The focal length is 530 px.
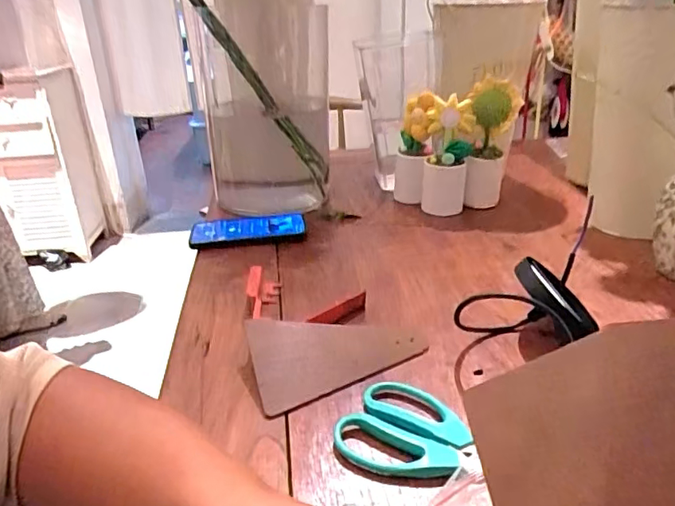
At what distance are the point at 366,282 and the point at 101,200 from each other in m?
2.40

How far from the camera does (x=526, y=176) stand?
977 mm

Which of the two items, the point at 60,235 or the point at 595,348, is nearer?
the point at 595,348

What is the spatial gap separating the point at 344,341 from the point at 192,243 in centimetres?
34.0

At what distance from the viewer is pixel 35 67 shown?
94.58 inches

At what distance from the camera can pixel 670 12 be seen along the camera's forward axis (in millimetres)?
586

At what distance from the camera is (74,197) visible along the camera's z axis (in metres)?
2.50

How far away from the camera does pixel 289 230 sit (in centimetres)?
75.6

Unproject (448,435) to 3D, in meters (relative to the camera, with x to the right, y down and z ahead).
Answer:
(0.082, 0.134, 0.391)

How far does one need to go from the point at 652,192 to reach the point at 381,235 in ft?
1.26

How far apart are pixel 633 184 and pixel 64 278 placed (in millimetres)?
2521

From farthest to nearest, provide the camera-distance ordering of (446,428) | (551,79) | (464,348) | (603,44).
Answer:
1. (551,79)
2. (603,44)
3. (464,348)
4. (446,428)

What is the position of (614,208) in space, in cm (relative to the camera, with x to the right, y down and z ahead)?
(41.3, -6.6, 79.4)

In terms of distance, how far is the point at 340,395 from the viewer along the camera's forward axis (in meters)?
0.45

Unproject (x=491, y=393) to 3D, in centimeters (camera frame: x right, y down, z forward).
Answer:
(8.9, 8.1, 30.7)

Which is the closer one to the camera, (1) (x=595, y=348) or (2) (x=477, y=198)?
(1) (x=595, y=348)

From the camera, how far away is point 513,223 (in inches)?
30.95

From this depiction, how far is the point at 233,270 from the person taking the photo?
0.64 metres

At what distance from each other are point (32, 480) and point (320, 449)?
7.39 inches

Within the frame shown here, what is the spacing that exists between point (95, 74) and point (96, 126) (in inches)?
9.54

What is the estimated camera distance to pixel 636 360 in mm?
231

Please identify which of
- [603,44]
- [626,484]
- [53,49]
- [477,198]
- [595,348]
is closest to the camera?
[626,484]

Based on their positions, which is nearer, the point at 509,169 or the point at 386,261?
the point at 386,261
